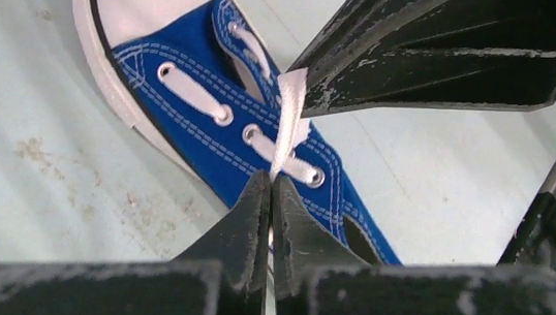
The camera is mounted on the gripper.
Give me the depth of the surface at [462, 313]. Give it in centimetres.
Looks like 3.3 centimetres.
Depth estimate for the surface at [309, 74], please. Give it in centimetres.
Around 13.2 centimetres.
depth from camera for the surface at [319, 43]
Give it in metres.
Depth: 0.131 metres.
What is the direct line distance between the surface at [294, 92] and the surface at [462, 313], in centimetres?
Estimated: 10.6 centimetres.
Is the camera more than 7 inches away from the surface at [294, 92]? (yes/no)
No.
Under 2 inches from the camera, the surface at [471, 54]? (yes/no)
No.
